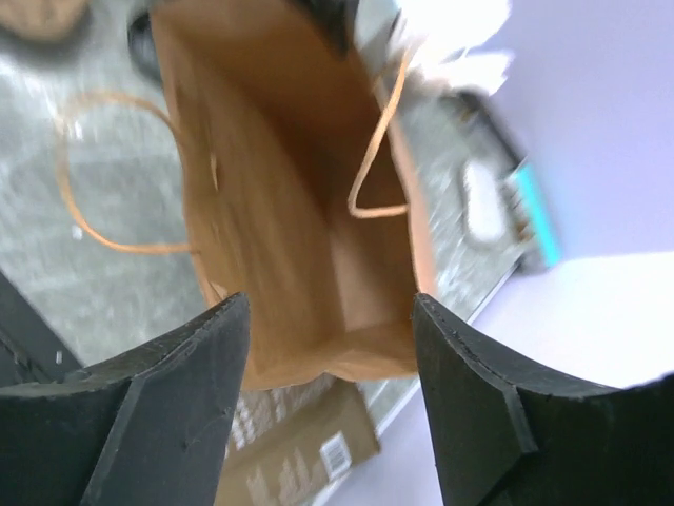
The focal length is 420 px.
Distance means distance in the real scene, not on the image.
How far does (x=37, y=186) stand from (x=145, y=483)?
44.8 centimetres

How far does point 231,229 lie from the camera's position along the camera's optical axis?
0.320 metres

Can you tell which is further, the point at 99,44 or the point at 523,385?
the point at 99,44

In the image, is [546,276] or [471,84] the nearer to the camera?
[471,84]

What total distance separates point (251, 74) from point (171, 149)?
7.01 inches

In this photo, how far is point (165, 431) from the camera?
0.267 feet

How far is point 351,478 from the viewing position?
57.3 cm

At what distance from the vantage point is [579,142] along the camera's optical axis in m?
0.660

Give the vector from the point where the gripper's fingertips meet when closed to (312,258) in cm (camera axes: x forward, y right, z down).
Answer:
(33.0, -3.2, -0.9)

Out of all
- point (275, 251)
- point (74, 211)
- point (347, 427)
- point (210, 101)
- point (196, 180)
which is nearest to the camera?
point (196, 180)

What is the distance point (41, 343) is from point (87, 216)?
0.438 feet

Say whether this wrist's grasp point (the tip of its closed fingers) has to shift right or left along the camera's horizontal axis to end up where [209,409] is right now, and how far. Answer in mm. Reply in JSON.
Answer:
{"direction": "left", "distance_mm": 29}

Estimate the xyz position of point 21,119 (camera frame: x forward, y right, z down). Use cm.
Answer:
(41.3, -32.6, -13.2)

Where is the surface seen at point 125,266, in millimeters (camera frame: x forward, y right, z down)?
(447, -238, 17)

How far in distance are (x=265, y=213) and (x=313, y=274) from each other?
0.375 feet

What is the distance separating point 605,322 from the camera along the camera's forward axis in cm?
58.4

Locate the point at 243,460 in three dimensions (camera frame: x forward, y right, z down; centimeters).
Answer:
(45.3, -11.1, 23.1)

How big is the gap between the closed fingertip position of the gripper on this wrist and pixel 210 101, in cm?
24.1

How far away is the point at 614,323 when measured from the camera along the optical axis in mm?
572

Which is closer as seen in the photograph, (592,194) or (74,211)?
(74,211)

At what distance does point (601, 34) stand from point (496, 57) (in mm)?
230

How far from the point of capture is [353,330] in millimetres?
541

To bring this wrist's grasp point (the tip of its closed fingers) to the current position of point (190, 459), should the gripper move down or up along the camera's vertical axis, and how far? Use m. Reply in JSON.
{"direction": "down", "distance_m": 0.029}

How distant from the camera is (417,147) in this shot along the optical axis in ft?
2.202

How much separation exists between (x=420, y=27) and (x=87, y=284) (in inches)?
17.60

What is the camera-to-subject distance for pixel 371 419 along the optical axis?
0.562 metres

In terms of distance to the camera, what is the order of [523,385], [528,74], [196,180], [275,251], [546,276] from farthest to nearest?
[546,276]
[528,74]
[275,251]
[196,180]
[523,385]
